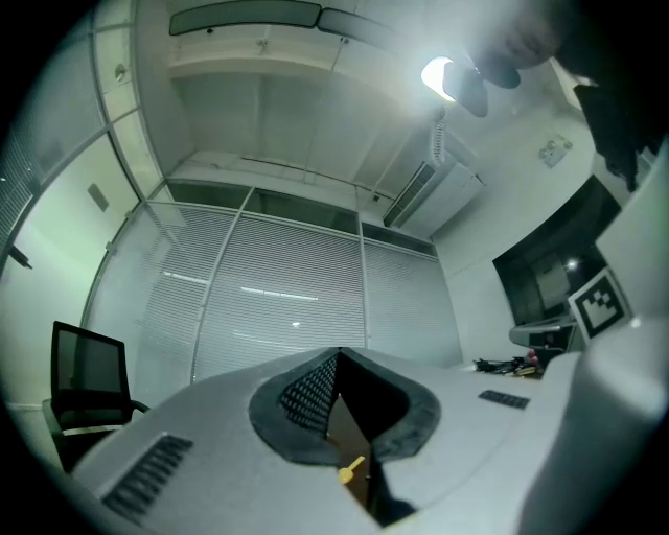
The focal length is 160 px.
Is the spot at pixel <434, 298> less than 70 cm out from the lens?
(A) Yes
(B) No
(B)

depth of the spot at pixel <277, 213>
(A) 152 cm
(B) 225 cm
(C) 334 cm
(A)

How far does the camera sit from the spot at pixel <469, 277>?
(A) 106 cm
(B) 157 cm
(C) 71 cm
(D) 48 cm
(B)

More than 80 cm between the camera and the spot at pixel <312, 193>?
(A) No
(B) Yes
(B)

